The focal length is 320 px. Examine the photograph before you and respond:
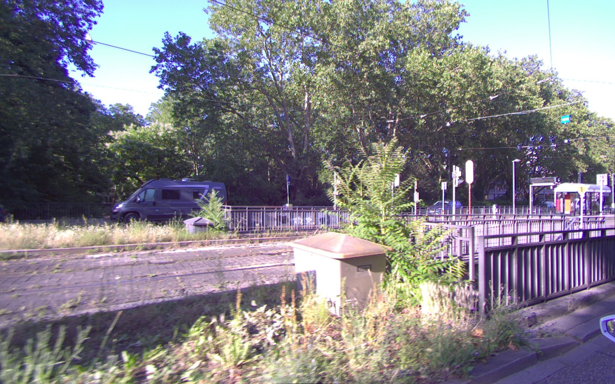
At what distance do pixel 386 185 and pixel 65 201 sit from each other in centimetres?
2334

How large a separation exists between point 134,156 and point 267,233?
139 ft

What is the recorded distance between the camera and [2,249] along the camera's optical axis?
25.8ft

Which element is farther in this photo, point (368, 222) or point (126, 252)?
point (126, 252)

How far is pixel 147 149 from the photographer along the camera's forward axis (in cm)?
4742

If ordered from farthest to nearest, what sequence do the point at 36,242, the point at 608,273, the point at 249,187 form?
the point at 249,187, the point at 36,242, the point at 608,273

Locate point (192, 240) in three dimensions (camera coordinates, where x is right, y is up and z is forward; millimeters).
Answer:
(-3780, -1419, 10185)

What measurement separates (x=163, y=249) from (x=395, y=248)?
7.72m

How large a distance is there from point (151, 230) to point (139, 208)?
7487 mm

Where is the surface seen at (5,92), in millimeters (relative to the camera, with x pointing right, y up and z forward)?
(-16949, 5428, 17549)

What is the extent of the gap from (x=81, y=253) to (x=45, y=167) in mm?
20694

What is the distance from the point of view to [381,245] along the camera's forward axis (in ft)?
13.6

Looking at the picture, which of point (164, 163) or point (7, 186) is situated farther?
point (164, 163)

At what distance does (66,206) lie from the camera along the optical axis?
2149 cm

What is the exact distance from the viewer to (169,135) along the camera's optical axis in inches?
2020

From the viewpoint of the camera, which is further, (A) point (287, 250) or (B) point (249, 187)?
(B) point (249, 187)

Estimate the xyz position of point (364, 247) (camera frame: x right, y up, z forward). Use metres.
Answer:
(0.69, -0.65, 3.99)

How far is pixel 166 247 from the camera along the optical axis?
962 centimetres

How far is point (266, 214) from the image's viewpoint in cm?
1454

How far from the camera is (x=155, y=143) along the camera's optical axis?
162 feet

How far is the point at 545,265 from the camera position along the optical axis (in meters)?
4.24

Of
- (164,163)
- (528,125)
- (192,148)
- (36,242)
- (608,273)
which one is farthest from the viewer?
(192,148)

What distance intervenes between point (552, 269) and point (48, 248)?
11.0 m
